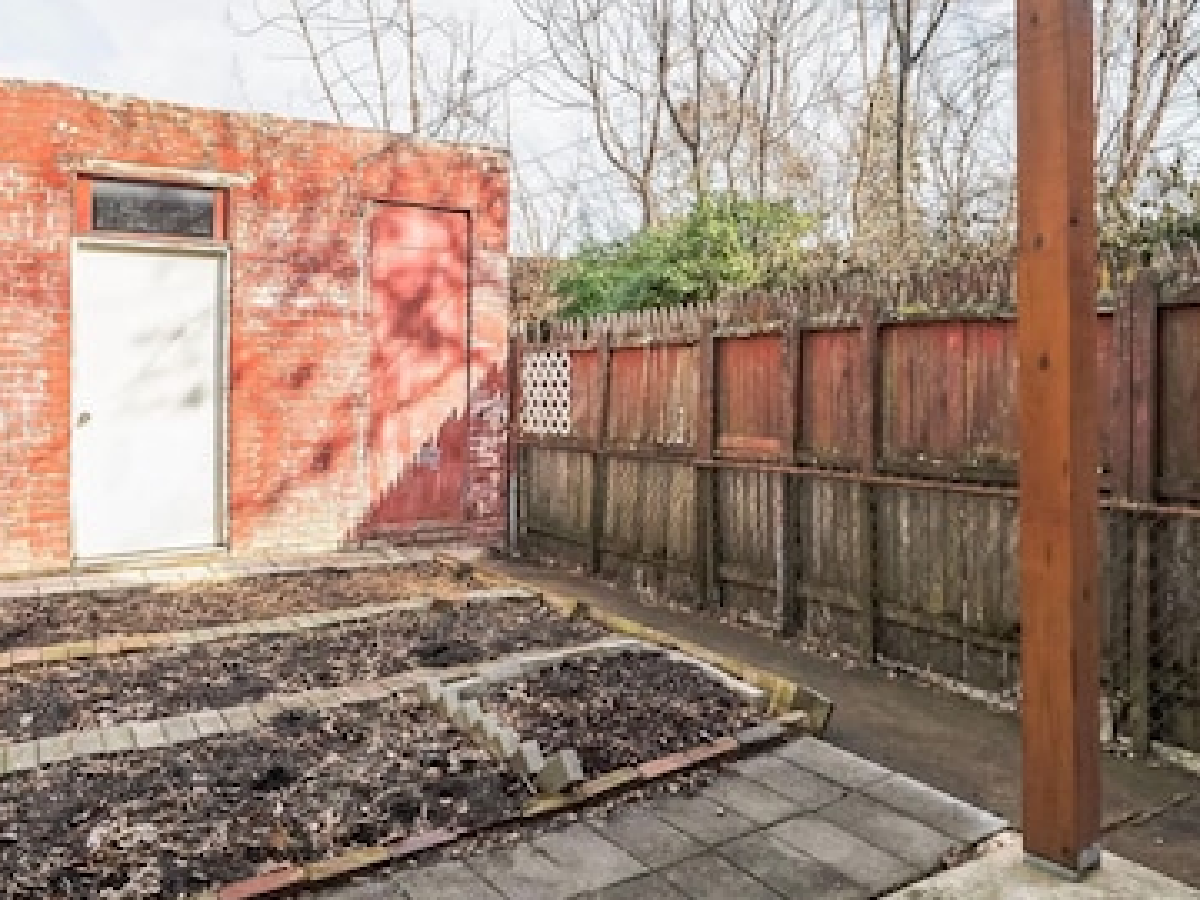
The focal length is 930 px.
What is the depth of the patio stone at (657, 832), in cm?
267.2
